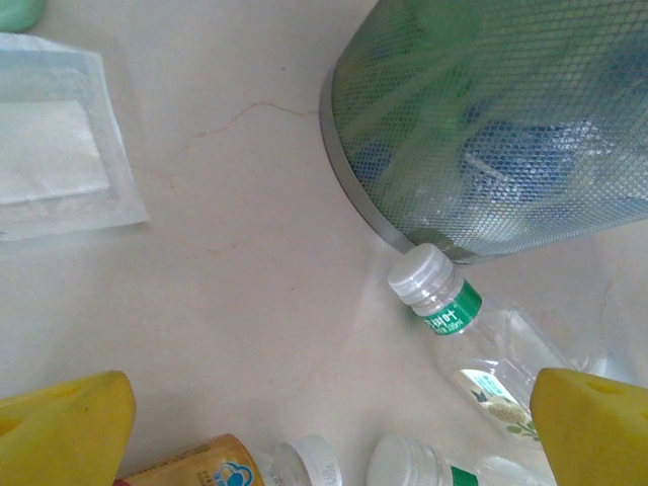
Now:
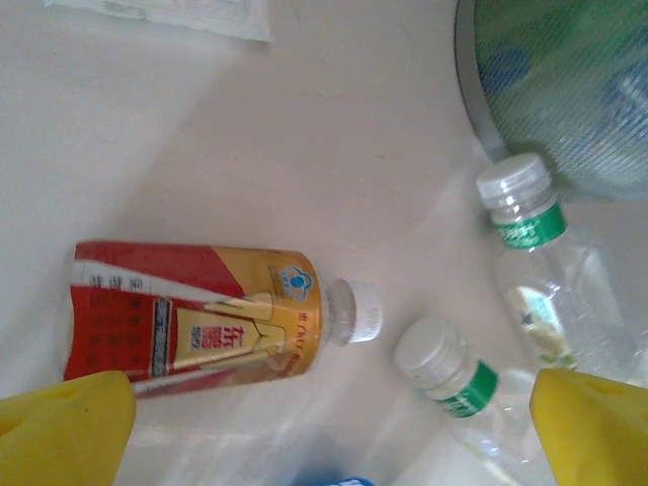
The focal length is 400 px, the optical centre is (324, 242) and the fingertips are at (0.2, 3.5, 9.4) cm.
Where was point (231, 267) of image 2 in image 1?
out of view
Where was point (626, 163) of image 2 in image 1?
[498, 220]
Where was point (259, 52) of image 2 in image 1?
[139, 232]
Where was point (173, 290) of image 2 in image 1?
out of view
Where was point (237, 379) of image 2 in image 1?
out of view
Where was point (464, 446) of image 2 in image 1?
out of view
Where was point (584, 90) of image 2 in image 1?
[441, 165]
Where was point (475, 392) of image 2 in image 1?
out of view
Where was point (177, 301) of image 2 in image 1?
out of view
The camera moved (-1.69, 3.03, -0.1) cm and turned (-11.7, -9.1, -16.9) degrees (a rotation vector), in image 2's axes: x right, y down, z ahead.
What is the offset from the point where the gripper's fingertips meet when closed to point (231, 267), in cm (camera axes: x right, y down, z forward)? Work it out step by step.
Match in image 1: out of view, so can't triangulate
Depth ≈ 15.7 cm
Right of the camera = (x − centre x) × depth / focal length = (231 − 324) × 15.7 / 400 = -3.7 cm
Down from the camera = (y − centre y) × depth / focal length = (267 − 242) × 15.7 / 400 = 1.0 cm
From the fingertips = (right, down, depth) − fingertips = (-3.7, 1.0, 15.7) − (0.2, 3.5, 9.4) = (-3.9, -2.5, 6.3) cm
Would closing now pinch that exact spot? no
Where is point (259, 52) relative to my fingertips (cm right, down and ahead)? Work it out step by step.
Match in image 1: (139, 232)
Lens distortion: small
Corrected for the turn = (139, 232) rotated by (11.7, 9.1, 16.9) degrees = (228, 109)
Parallax in y = 109 − 52 = 57 px
Pixels from centre = 109 − 242 = -133 px
Depth = (focal length × move down − pixels from centre × move ahead) / parallax = (400 × 3.03 − (-133) × (-0.1)) / 57 = (1212 − 13.3) / 57 = 1198.7 / 57 = 21.0 cm
Right of the camera = (x − centre x) × depth / focal length = (259 − 324) × 21.0 / 400 = -3.4 cm
Down from the camera = (y − centre y) × depth / focal length = (52 − 242) × 21.0 / 400 = -10.0 cm
From the fingertips = (right, down, depth) − fingertips = (-3.4, -10.0, 21.0) − (0.2, 3.5, 9.4) = (-3.6, -13.5, 11.6) cm
Would closing now pinch that exact spot? no
